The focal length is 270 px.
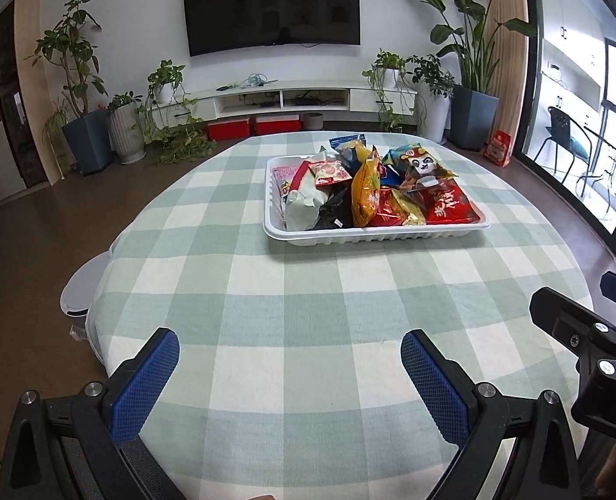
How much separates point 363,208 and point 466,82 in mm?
2523

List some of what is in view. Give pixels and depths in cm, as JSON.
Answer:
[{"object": "orange bag", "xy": [366, 189], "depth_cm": 30.6}]

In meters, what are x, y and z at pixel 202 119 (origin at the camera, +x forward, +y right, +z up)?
(1.885, -0.838, 1.067)

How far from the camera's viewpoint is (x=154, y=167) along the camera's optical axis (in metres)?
1.809

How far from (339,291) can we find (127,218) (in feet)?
5.002

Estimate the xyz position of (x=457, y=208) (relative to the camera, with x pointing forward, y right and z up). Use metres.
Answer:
(0.319, 0.201, 0.056)

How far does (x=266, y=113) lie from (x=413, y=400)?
2330mm

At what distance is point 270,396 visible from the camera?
0.596 ft

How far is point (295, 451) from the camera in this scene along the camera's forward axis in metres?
0.150

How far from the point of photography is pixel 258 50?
179.4cm

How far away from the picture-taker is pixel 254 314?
23.9 centimetres

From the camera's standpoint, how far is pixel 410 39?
1760 millimetres

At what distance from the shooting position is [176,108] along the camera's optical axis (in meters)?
1.770

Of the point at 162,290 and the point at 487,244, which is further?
the point at 487,244

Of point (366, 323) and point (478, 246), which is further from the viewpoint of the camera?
point (478, 246)

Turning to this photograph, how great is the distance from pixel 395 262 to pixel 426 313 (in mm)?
73

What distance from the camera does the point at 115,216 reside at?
1340mm

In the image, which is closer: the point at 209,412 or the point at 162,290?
the point at 209,412
